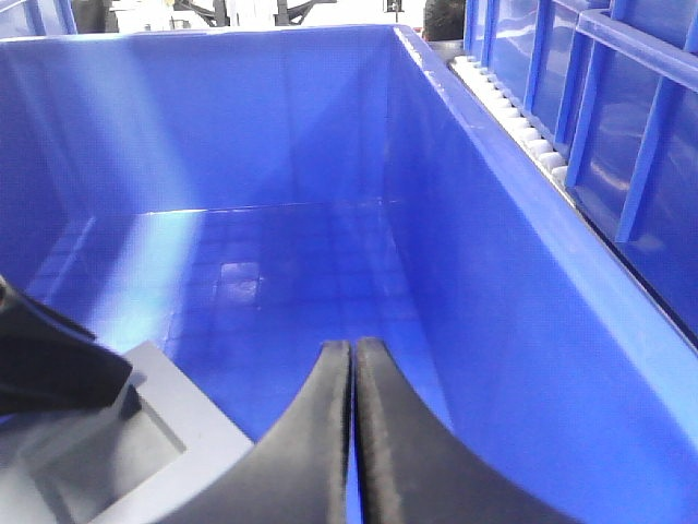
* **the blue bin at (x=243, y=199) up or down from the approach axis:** Down
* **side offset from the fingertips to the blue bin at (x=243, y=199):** Left 101mm
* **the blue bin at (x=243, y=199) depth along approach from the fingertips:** 424mm
